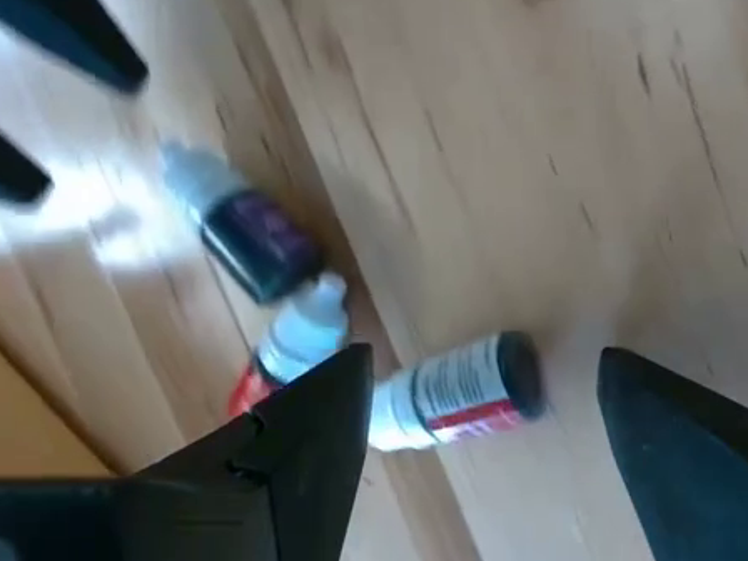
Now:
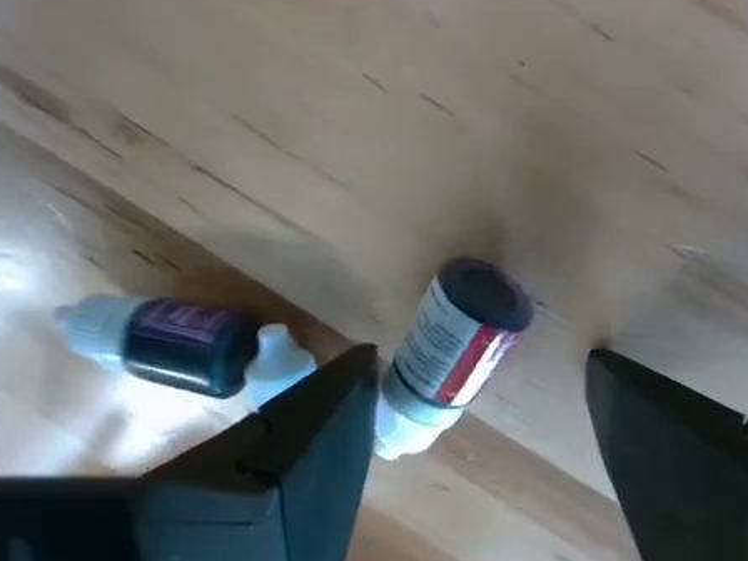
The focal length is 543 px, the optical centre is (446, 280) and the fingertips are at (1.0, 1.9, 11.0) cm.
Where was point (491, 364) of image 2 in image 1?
[487, 428]
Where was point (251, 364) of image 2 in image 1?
[300, 294]
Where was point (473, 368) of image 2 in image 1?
[472, 420]
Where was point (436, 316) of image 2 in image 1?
[478, 364]
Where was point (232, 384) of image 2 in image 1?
[273, 297]
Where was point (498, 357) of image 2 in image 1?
[496, 427]
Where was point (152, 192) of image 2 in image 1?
[313, 108]
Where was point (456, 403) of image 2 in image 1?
[437, 434]
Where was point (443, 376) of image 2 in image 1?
[447, 410]
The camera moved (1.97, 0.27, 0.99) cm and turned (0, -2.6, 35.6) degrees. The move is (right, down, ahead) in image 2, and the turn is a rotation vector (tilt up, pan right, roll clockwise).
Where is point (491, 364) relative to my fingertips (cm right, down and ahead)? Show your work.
In image 1: (487, 428)
Lens distortion: small
With the camera's turn undone = (487, 428) rotated by (0, 2.6, -35.6) degrees = (590, 370)
Disparity in x = 590 - 491 = 99 px
Pixels from centre = 590 - 446 = 144 px
Depth = (focal length × move right - pixels from centre × move ahead) / disparity = (543 × 1.97 - 144 × 0.99) / 99 = (1069.71 - 142.56) / 99 = 927.15 / 99 = 9.4 cm
Right of the camera = (x - centre x) × depth / focal length = (491 - 446) × 9.4 / 543 = 0.8 cm
Down from the camera = (y - centre y) × depth / focal length = (364 - 280) × 9.4 / 543 = 1.5 cm
Offset = (right, down, depth) - fingertips = (0.8, 1.5, 9.4) - (1.0, 1.9, 11.0) = (-0.2, -0.4, -1.6) cm
Is that point where the fingertips would close? yes
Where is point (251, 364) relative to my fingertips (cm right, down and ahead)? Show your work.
In image 1: (300, 294)
Lens distortion: small
With the camera's turn undone = (300, 294) rotated by (0, 2.6, -35.6) degrees = (360, 368)
Disparity in x = 360 - 251 = 109 px
Pixels from centre = 360 - 446 = -86 px
Depth = (focal length × move right - pixels from centre × move ahead) / disparity = (543 × 1.97 - (-86) × 0.99) / 109 = (1069.71 - (-85.14)) / 109 = 1154.85 / 109 = 10.6 cm
Right of the camera = (x - centre x) × depth / focal length = (251 - 446) × 10.6 / 543 = -3.8 cm
Down from the camera = (y - centre y) × depth / focal length = (364 - 280) × 10.6 / 543 = 1.6 cm
Offset = (right, down, depth) - fingertips = (-3.8, 1.6, 10.6) - (1.0, 1.9, 11.0) = (-4.8, -0.3, -0.4) cm
Is that point where the fingertips would close? maybe
